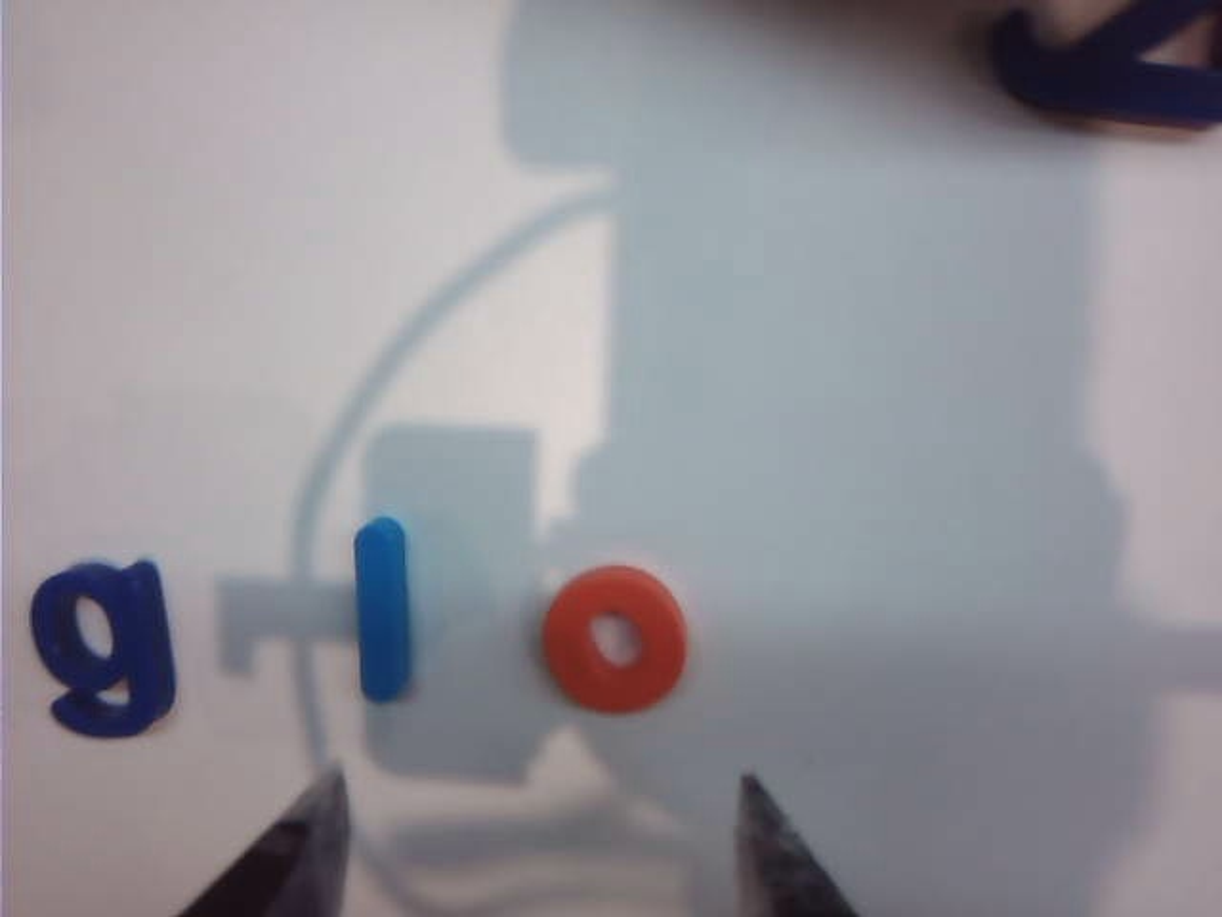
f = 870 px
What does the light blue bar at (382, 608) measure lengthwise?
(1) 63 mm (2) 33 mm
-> (2) 33 mm
